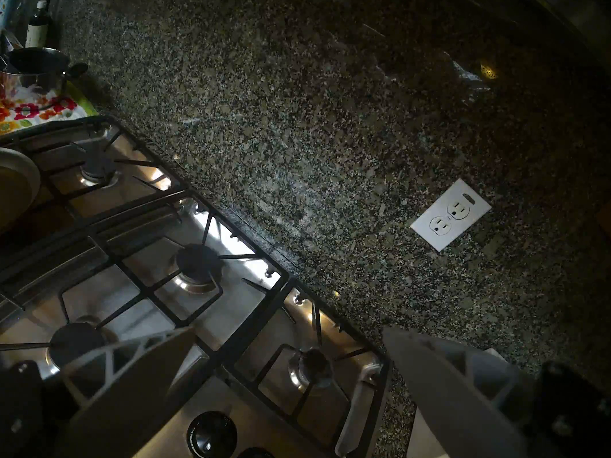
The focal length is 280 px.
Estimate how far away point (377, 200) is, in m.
0.486
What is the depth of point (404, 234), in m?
0.490
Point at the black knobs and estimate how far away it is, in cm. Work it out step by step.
Location: (211, 437)
Endpoints: (189, 449), (235, 426)
Size in the image = √((235 − 189)² + (449 − 426)²) = 51 px
True size ≈ 6.6 cm
Depth = focal length × true size / size in the image = 280 × 6.6 / 51 = 36.2 cm
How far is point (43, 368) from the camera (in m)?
0.297
